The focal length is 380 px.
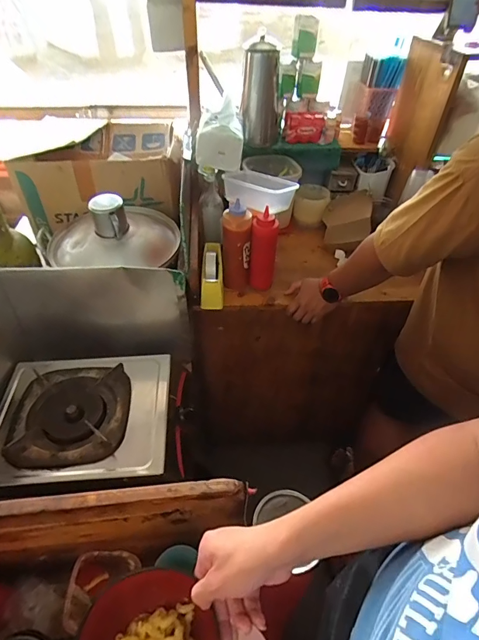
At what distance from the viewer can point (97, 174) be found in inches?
39.45

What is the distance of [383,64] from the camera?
1.159 meters

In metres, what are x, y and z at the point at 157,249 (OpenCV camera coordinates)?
(-0.218, -0.188, 1.009)

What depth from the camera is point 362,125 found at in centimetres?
114.2

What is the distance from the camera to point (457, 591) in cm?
27.1

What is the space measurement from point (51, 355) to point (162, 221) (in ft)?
1.455

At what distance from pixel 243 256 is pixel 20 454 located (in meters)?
0.625

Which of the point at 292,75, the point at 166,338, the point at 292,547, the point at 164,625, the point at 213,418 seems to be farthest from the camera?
the point at 213,418

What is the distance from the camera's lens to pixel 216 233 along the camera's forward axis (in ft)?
3.460

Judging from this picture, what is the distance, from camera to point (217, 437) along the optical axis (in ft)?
4.491

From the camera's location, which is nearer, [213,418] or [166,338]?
[166,338]

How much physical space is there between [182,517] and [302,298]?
0.609m

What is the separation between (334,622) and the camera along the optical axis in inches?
18.96

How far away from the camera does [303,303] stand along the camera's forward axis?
963mm

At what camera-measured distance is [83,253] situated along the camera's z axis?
34.20 inches

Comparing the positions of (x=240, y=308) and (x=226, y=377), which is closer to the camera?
(x=240, y=308)

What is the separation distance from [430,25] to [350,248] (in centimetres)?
69.9

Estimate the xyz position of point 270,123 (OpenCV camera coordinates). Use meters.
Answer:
(0.098, -0.618, 1.194)

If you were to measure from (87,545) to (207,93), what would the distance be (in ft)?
3.883

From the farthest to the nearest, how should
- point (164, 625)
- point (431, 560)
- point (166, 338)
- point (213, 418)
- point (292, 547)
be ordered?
point (213, 418) > point (166, 338) > point (164, 625) > point (292, 547) > point (431, 560)

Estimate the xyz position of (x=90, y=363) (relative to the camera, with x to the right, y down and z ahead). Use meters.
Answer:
(-0.327, 0.096, 0.833)

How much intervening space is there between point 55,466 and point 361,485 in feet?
1.778
